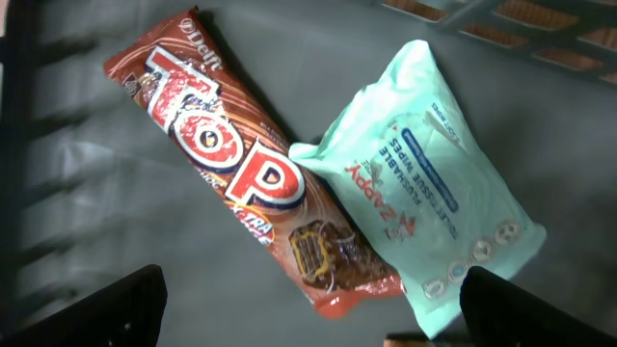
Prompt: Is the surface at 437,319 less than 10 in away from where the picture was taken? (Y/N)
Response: Y

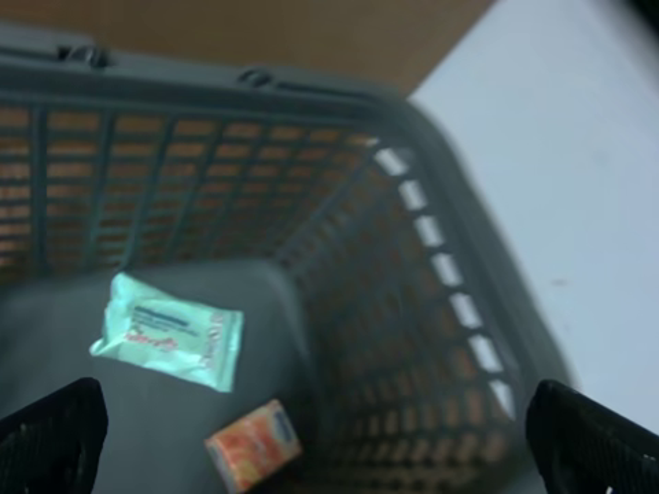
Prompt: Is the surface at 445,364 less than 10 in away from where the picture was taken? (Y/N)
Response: N

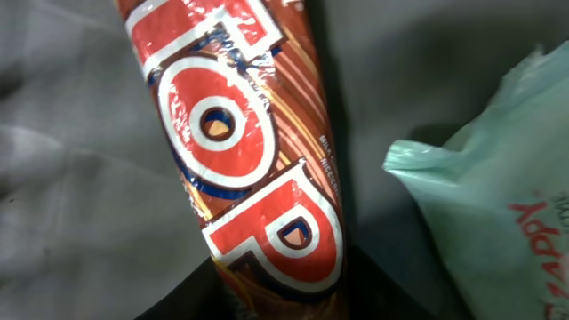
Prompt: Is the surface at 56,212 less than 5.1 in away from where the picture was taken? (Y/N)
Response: Y

